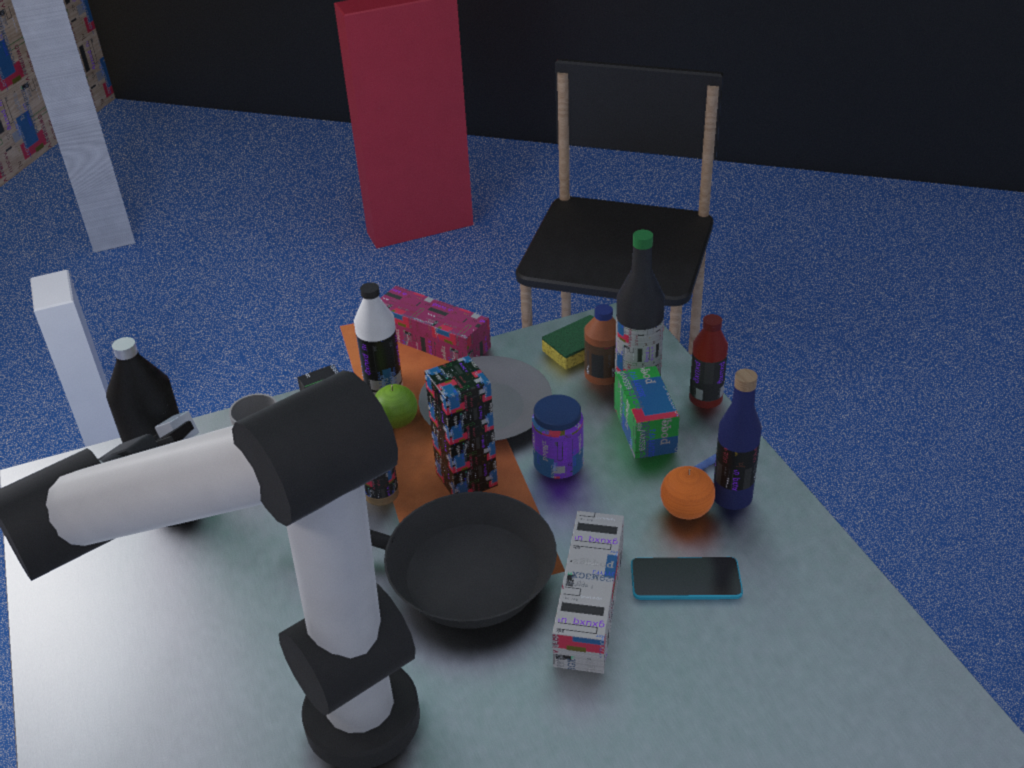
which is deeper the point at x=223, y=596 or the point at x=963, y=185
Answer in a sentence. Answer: I think the point at x=963, y=185.
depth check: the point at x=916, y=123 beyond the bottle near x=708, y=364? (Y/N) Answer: Y
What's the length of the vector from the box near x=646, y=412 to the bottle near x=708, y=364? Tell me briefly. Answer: Best guess: 14 centimetres.
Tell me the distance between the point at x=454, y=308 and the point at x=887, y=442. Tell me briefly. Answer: Close to 146 centimetres.
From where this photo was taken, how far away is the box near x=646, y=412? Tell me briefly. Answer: Estimated at 172 centimetres.
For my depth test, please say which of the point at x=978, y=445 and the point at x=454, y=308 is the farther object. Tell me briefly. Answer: Probably the point at x=978, y=445.
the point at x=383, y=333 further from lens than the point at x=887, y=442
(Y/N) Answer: N
